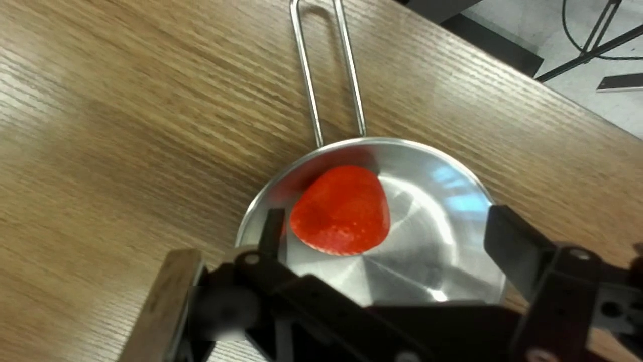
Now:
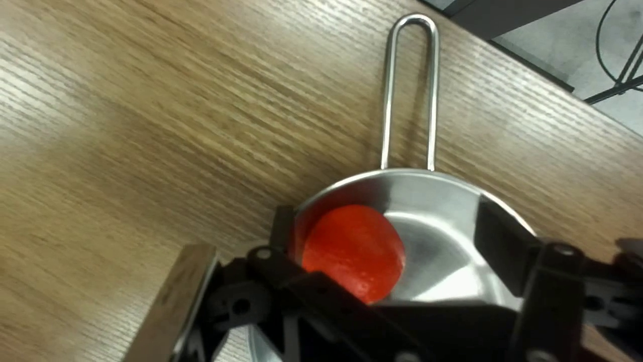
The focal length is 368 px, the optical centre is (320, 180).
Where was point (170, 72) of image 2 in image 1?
[110, 50]
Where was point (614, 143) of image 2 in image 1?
[533, 100]
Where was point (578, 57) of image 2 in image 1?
[548, 28]
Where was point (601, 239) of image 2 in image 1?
[526, 191]
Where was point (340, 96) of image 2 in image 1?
[276, 67]
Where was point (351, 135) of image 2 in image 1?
[290, 104]
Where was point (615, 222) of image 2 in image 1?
[538, 174]
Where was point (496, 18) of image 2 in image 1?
out of view
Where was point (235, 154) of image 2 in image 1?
[180, 127]
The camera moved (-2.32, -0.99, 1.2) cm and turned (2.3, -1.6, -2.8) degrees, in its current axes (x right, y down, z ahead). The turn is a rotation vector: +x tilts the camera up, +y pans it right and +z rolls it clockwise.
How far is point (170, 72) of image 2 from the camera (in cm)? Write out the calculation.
In image 1: (110, 50)
Lens distortion: small
Without the rotation = (110, 50) rotated by (-2.3, 1.6, 2.8) degrees = (132, 59)
Parallax in x = 132 - 170 = -38 px
Pixels from centre = 132 - 320 = -188 px
Depth = (focal length · move right - pixels from centre · move ahead) / parallax = (368 · (-2.32) - (-188) · 1.2) / (-38) = (-853.76 - (-225.6)) / (-38) = -628.16 / (-38) = 16.5 cm
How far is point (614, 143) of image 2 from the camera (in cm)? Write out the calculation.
In image 1: (533, 100)
Lens distortion: small
Without the rotation = (533, 100) rotated by (-2.3, 1.6, 2.8) degrees = (549, 125)
Parallax in x = 549 - 614 = -65 px
Pixels from centre = 549 - 320 = 229 px
Depth = (focal length · move right - pixels from centre · move ahead) / parallax = (368 · (-2.32) - 229 · 1.2) / (-65) = (-853.76 - 274.8) / (-65) = -1128.56 / (-65) = 17.4 cm
